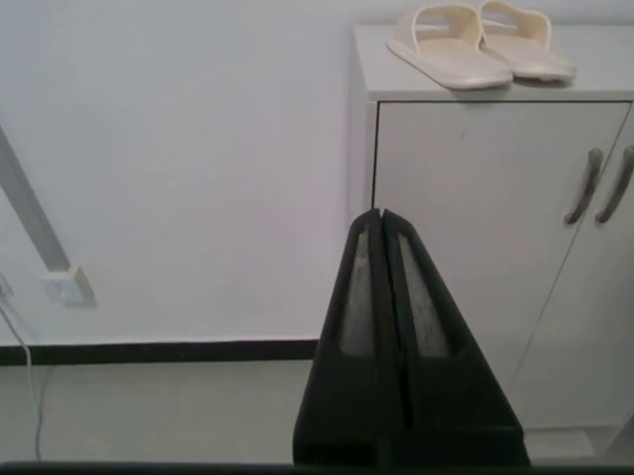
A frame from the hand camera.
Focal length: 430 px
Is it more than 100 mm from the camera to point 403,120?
Yes.
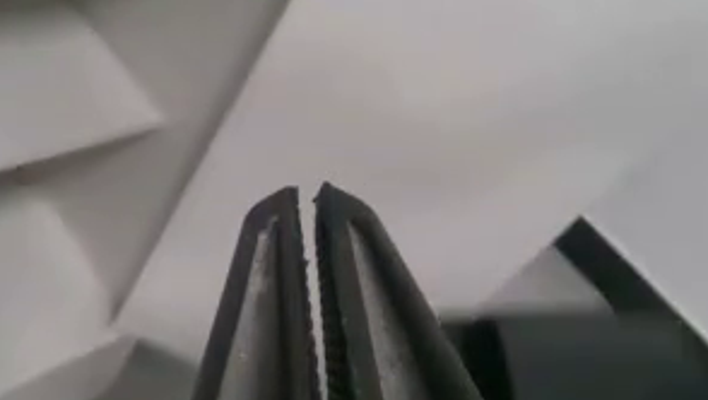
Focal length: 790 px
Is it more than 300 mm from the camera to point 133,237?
Yes.
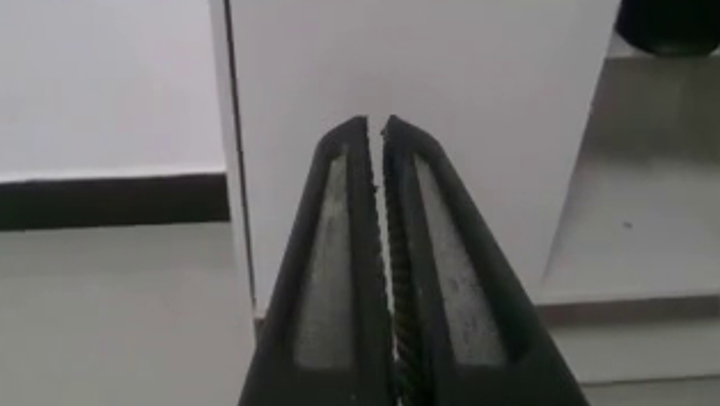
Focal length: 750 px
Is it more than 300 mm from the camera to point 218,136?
Yes.
